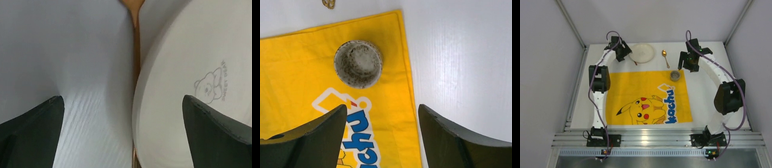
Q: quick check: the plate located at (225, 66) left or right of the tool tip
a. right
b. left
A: a
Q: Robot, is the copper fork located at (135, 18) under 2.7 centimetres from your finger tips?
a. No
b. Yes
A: a
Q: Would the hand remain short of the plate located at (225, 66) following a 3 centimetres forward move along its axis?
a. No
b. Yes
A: b
